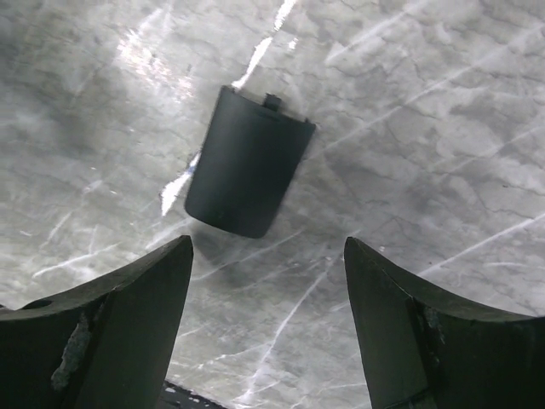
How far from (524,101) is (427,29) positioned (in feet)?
0.16

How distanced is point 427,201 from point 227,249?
9.2cm

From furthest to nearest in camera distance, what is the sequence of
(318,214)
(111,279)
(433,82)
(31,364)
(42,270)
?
(42,270)
(318,214)
(433,82)
(111,279)
(31,364)

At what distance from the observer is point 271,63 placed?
0.402 feet

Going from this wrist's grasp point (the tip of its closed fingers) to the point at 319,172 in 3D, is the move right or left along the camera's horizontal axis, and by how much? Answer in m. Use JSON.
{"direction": "right", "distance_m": 0.022}

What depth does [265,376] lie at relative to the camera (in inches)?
7.75

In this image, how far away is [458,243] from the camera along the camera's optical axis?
0.15 metres

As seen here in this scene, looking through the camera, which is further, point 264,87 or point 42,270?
point 42,270

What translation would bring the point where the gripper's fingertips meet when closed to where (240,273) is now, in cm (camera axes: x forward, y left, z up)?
(1.5, 1.3, -1.6)

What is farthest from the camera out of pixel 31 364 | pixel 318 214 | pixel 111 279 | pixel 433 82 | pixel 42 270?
pixel 42 270

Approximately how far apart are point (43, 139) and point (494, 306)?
0.22 metres

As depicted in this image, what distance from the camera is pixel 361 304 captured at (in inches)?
4.63

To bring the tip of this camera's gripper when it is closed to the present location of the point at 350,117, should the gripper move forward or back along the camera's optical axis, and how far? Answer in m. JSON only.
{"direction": "back", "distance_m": 0.019}

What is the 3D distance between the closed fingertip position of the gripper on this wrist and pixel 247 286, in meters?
0.03

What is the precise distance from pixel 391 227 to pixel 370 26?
0.08m

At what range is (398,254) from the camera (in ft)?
0.51

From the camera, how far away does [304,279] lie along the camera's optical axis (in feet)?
0.54

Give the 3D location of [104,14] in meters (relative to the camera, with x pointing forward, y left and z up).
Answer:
(0.117, 0.062, 0.067)

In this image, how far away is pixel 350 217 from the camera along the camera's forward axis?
149 millimetres

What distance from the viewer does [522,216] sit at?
0.15m

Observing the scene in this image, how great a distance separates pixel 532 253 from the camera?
154mm

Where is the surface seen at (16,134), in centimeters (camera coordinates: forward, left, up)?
(13.8, 10.9, 2.8)

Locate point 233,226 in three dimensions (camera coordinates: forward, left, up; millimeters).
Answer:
(147, 20, -10)

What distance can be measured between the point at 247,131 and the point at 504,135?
10.1 cm

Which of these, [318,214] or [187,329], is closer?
[318,214]

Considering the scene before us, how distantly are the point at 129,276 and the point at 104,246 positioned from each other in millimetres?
76

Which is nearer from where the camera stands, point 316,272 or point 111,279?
point 111,279
